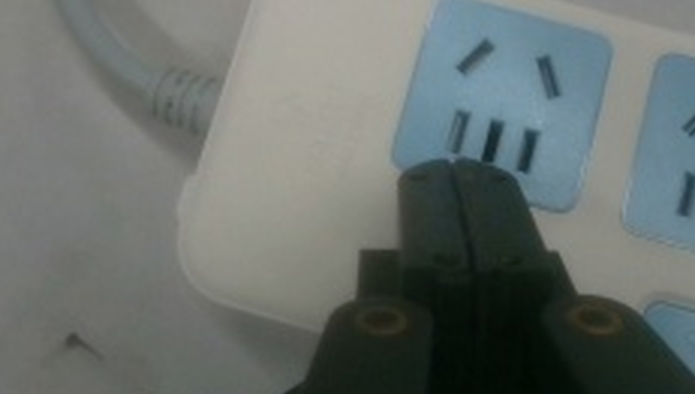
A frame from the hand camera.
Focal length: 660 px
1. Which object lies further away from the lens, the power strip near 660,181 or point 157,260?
It would be point 157,260.
